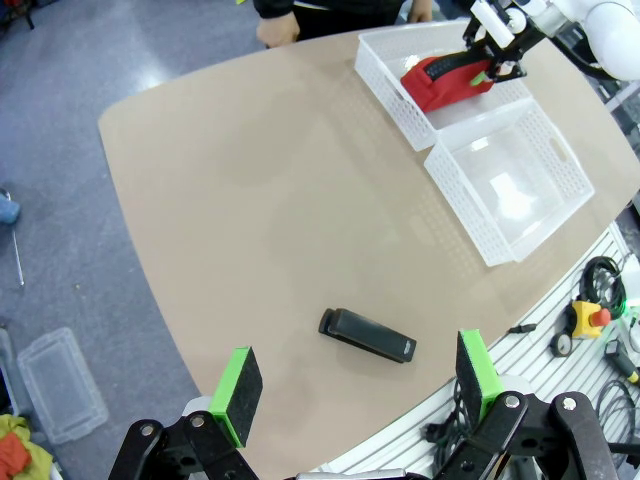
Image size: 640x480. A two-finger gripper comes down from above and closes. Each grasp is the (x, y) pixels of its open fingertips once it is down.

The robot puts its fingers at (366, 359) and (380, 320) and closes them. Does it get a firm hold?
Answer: Yes

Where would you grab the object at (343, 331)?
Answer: [[360, 356], [375, 318]]

